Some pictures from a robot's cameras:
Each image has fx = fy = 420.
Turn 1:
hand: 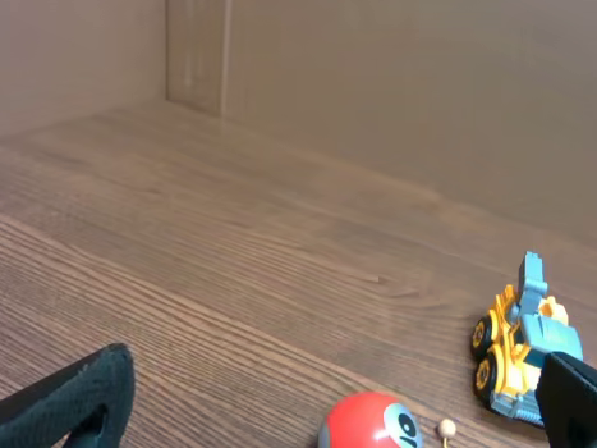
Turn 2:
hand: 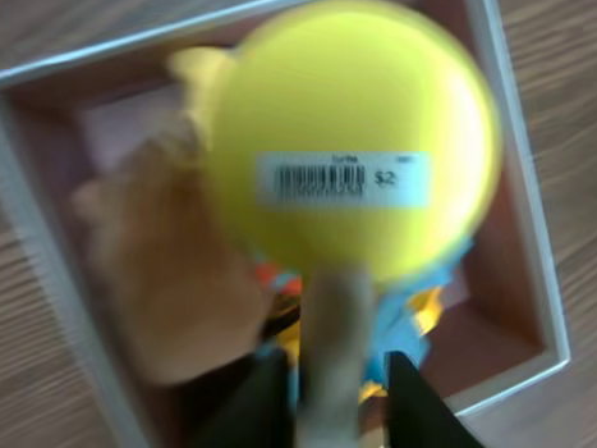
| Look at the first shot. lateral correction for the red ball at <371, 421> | right: 1.7 cm |
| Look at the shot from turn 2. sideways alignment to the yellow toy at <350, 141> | right: 0.3 cm |
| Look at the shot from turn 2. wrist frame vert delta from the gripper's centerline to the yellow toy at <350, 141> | up: 5.2 cm |
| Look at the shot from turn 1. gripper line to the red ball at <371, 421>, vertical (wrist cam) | down: 11.6 cm |
